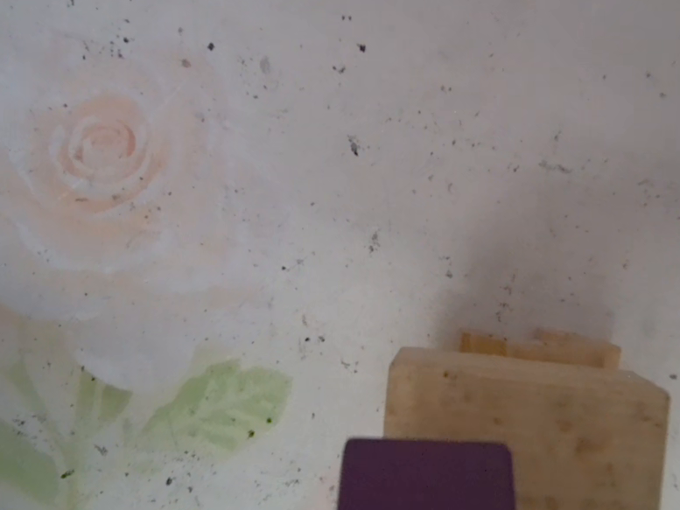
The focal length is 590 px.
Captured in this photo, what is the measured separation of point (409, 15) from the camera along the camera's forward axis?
19.8cm

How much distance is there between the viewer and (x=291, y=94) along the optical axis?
0.674 feet

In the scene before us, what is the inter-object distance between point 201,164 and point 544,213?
0.384 ft

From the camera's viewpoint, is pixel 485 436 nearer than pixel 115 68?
Yes

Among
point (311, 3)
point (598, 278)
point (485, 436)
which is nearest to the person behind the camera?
point (485, 436)

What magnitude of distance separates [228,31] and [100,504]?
0.16 metres

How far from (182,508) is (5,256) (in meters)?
0.10

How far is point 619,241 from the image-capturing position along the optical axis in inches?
7.19

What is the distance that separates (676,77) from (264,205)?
5.58 inches

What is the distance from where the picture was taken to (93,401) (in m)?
0.22

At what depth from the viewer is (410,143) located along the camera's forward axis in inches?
7.75

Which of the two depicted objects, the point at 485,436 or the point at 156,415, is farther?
the point at 156,415

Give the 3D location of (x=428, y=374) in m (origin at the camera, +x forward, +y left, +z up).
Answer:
(0.122, -0.019, -0.024)

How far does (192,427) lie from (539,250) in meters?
0.13

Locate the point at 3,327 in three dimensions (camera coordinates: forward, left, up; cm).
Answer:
(22.4, 11.5, -2.5)

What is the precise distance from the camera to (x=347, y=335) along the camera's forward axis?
0.657 feet

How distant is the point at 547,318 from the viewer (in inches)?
7.36

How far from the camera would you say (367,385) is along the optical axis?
199 millimetres

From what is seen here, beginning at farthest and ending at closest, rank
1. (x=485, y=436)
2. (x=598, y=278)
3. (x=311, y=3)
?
(x=311, y=3), (x=598, y=278), (x=485, y=436)

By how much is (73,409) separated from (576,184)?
187 millimetres

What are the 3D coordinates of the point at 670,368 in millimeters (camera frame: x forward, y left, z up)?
(179, -110, -35)

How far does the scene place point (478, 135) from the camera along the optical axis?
19.3 cm
